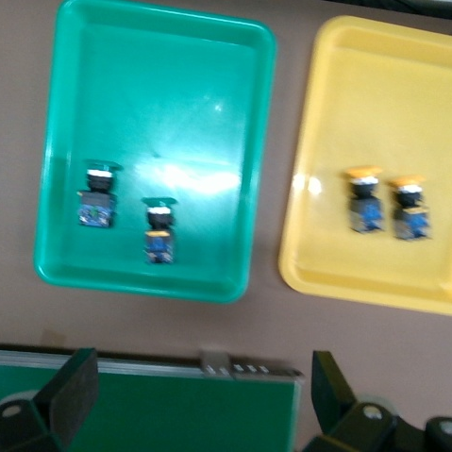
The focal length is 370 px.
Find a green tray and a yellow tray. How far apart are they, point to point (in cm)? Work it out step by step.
Green tray: at (155, 56), depth ≈ 44.2 cm
Yellow tray: at (419, 92), depth ≈ 46.2 cm
Offset in the image plane ≈ 33.5 cm
Depth offset = 46.2 − 44.2 = 2.0 cm
Straight-line distance = √(offset in the image plane² + depth offset²) = √(33.5² + 2.0²) = 33.6 cm
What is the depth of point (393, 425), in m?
0.099
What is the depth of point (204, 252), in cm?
46.1
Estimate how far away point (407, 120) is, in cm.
46.4
